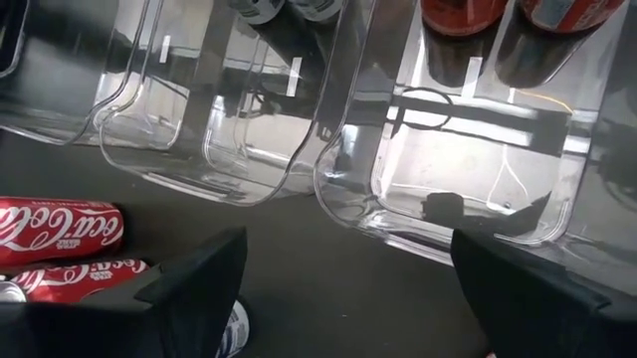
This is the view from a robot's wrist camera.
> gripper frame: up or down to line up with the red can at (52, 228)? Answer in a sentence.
It's down.
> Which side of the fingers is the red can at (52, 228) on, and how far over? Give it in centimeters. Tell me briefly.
26.4 centimetres to the left, approximately.
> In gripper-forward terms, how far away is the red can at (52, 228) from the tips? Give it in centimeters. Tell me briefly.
Estimated 17.0 centimetres.
